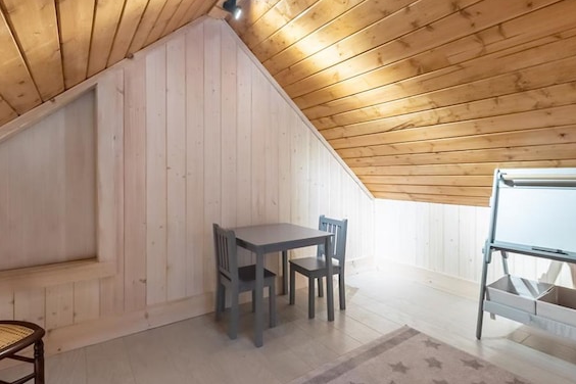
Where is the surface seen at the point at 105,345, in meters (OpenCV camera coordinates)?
(-1.22, 1.03, 2.23)

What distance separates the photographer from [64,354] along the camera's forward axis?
83.0 inches

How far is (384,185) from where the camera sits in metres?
3.63

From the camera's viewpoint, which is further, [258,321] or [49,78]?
[258,321]

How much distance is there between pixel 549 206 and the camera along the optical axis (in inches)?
84.7

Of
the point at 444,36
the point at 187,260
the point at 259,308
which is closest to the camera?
the point at 444,36

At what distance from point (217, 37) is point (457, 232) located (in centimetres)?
286

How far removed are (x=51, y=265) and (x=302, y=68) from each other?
2286 mm

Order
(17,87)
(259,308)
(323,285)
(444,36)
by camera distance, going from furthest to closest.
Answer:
(323,285) > (259,308) > (444,36) > (17,87)

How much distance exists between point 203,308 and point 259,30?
2272 millimetres

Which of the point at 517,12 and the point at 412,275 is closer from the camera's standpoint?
the point at 517,12

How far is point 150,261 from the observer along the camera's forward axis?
8.12 feet

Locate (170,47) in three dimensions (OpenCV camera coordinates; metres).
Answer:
(-0.89, -1.09, 2.47)

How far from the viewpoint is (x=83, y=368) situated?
6.45ft

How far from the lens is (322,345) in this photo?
2235 mm

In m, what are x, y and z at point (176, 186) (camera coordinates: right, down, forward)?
(-0.87, -0.04, 2.56)

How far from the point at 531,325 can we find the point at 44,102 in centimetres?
327

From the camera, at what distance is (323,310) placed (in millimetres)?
2782

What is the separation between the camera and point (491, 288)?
2298 mm

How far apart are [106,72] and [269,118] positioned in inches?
53.0

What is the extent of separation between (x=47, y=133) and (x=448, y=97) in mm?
2607

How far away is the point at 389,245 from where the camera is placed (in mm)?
3914

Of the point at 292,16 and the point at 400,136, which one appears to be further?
the point at 400,136
